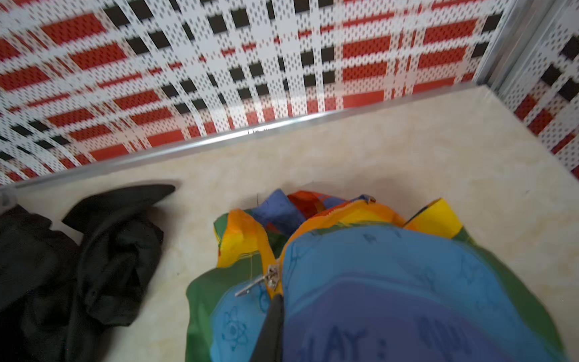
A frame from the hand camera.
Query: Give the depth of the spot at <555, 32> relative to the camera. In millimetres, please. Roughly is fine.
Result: ~280 mm
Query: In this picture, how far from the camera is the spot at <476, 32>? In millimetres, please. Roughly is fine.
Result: ~314 mm
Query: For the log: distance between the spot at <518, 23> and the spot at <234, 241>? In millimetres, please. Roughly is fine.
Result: ~441 mm
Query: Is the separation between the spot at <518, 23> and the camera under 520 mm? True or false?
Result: true
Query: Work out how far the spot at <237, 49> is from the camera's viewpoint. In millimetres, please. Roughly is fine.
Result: ~318 mm
